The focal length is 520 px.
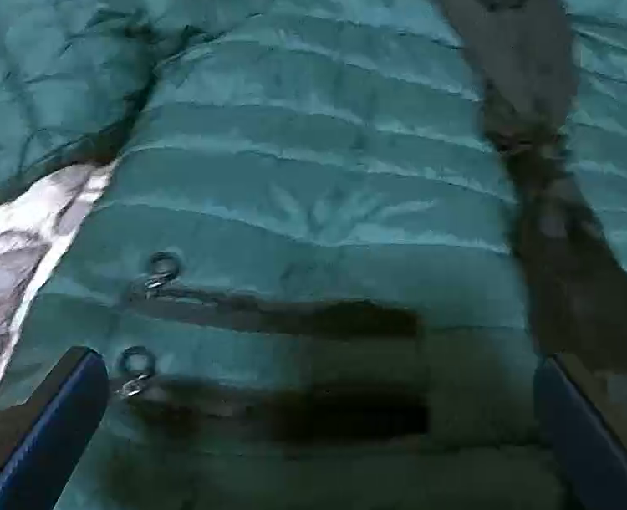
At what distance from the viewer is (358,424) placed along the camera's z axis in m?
0.160

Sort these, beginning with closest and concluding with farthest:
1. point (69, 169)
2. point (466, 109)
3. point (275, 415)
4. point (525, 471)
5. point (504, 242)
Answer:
point (525, 471) < point (275, 415) < point (504, 242) < point (69, 169) < point (466, 109)

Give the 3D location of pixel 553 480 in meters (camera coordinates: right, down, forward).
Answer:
(0.072, 0.070, 0.134)

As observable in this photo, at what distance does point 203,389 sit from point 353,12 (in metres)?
0.281

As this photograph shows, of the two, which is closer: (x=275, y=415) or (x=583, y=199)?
(x=275, y=415)

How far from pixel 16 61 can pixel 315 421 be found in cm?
26.1

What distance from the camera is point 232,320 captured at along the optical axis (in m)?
0.190

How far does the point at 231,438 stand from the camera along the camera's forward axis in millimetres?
160

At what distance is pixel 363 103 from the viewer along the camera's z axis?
0.295 metres

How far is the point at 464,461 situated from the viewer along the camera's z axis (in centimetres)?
14.4

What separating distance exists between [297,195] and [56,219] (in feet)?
0.424

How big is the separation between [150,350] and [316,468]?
0.074 m

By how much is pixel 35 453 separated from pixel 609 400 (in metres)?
0.109

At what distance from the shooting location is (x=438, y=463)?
0.475 feet

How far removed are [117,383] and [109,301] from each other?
34 millimetres

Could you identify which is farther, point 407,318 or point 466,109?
point 466,109

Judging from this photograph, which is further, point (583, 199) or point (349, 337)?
point (583, 199)

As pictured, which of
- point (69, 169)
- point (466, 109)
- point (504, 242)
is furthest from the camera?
point (466, 109)

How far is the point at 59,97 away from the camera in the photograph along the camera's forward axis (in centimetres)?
25.4

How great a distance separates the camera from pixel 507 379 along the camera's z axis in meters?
0.163

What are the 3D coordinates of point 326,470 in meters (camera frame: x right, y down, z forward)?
(0.004, 0.066, 0.149)

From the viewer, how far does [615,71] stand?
33.0cm

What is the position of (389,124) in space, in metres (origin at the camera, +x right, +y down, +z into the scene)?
(0.044, -0.076, 0.291)
